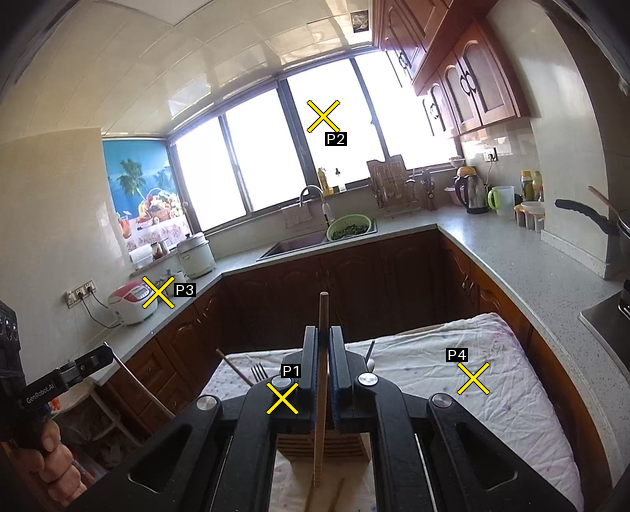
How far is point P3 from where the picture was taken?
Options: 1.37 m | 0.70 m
1.37 m
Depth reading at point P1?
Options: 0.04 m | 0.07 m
0.07 m
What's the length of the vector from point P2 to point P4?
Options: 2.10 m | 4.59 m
2.10 m
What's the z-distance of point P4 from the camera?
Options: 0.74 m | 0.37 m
0.37 m
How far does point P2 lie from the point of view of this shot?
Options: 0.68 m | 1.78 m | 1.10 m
1.78 m
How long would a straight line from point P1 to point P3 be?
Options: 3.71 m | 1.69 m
1.69 m
